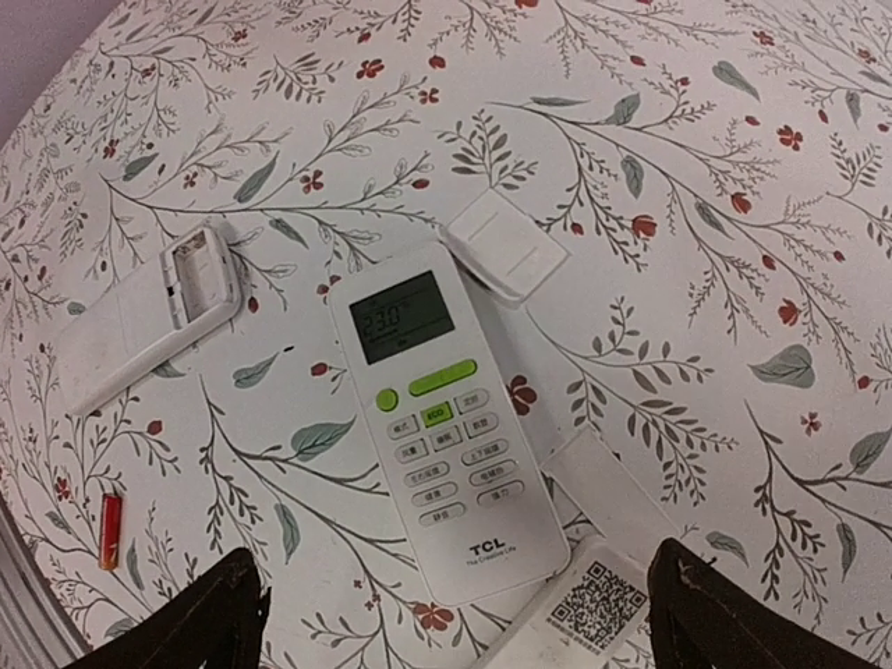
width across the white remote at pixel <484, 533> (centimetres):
5
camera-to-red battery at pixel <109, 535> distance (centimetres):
19
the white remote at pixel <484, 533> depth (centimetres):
16
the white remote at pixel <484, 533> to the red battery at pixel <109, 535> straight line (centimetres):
20
